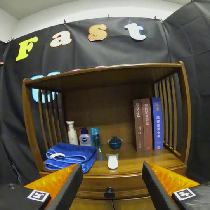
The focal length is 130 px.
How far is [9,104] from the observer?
1029 mm

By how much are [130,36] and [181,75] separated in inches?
36.57

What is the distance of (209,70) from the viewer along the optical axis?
0.624 metres

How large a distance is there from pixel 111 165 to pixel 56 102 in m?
0.440

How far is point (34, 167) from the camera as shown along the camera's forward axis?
3.373 feet

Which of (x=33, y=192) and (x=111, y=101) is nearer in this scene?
(x=33, y=192)

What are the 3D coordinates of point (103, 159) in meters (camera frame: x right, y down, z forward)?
(-0.010, 0.256, 0.476)

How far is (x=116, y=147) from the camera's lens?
58.2 centimetres

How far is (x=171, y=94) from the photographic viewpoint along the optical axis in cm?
48.4

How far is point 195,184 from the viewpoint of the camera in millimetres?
62

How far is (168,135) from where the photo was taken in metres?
0.510

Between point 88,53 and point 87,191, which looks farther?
point 88,53

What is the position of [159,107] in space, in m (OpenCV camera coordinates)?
(0.230, 0.010, 0.505)

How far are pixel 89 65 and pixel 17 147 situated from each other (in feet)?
3.827

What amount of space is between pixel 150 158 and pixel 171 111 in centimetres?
23.3

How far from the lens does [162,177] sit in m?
0.088

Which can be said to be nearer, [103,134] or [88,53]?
[103,134]
